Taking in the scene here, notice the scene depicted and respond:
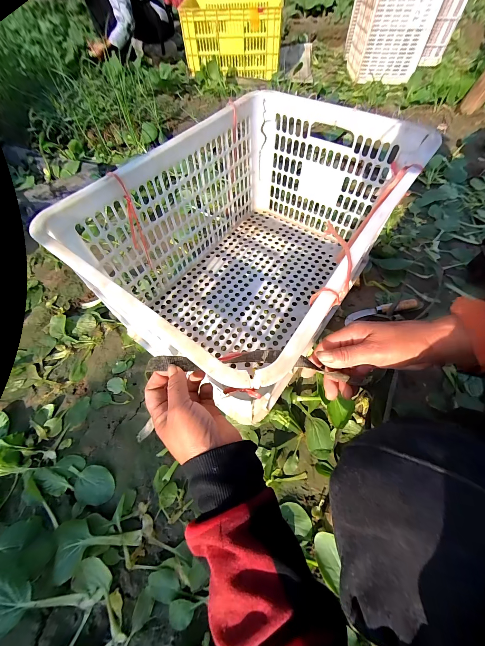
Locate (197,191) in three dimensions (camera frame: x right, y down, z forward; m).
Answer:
(-0.105, -0.305, 0.564)

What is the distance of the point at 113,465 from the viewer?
1.530 ft

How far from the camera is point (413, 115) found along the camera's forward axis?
1116 millimetres

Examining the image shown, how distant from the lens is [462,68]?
1688 mm

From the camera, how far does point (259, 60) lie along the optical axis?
1.467m

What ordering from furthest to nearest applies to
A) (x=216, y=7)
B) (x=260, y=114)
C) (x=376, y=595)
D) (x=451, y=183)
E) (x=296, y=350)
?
(x=216, y=7)
(x=451, y=183)
(x=260, y=114)
(x=296, y=350)
(x=376, y=595)

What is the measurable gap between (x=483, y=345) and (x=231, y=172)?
632mm

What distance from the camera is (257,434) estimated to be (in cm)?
49.3

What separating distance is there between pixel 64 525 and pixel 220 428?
0.415 meters

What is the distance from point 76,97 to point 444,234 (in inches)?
59.57

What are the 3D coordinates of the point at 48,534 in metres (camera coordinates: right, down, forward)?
(-0.334, 0.365, 0.420)

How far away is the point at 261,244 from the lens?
2.426 ft

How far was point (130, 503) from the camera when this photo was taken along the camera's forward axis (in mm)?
438

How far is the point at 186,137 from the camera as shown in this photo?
46.9 centimetres

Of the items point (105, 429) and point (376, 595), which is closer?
point (376, 595)

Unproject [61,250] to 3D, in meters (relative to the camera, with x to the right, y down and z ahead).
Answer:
(-0.239, -0.096, 0.321)

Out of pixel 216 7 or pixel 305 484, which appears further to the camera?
pixel 216 7

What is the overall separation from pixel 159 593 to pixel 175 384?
0.388m

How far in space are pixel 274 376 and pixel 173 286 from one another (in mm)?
507

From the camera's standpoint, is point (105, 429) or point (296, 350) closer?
point (296, 350)

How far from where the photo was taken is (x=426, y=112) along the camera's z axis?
44.19 inches

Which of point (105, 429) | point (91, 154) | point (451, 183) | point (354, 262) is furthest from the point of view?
point (91, 154)

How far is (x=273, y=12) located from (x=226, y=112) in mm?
1528
